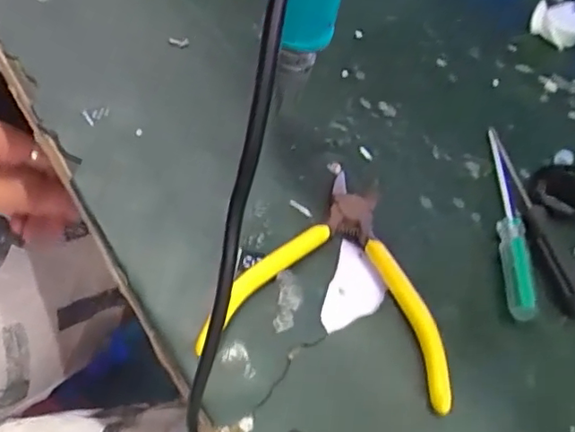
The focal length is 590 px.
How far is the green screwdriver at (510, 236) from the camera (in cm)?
30.1
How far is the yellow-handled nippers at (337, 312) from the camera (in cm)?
27.1
